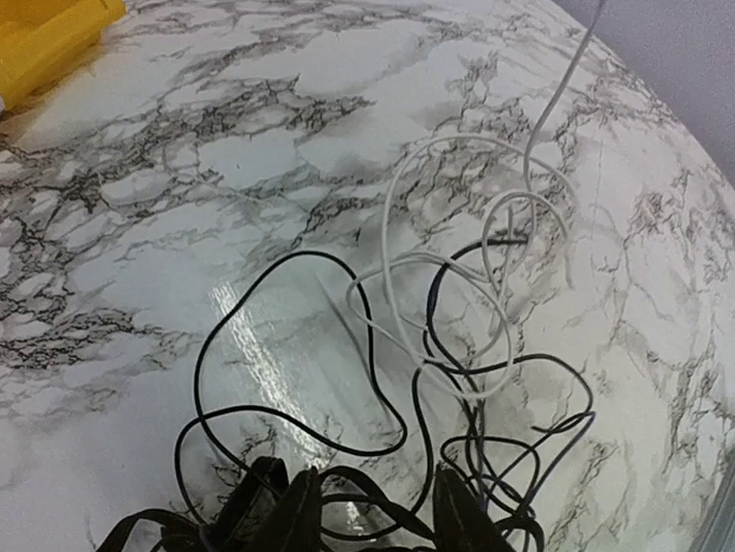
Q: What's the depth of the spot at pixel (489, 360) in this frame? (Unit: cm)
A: About 19.2cm
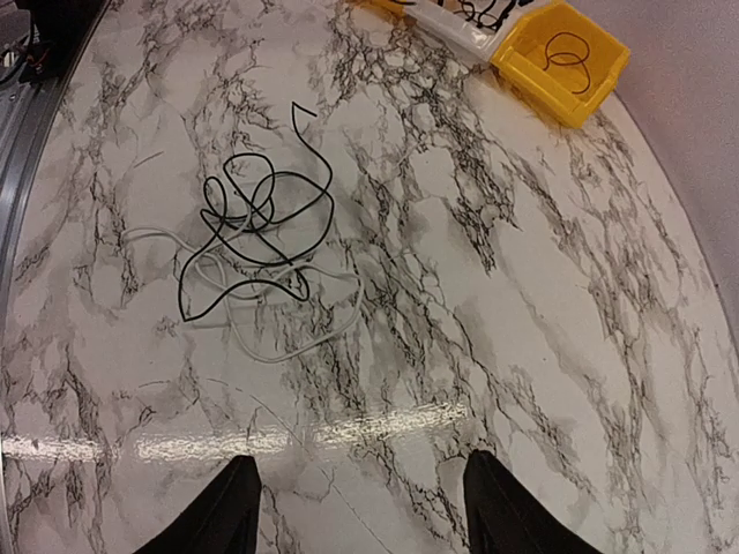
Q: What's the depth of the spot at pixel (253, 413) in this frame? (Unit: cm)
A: About 23.1cm
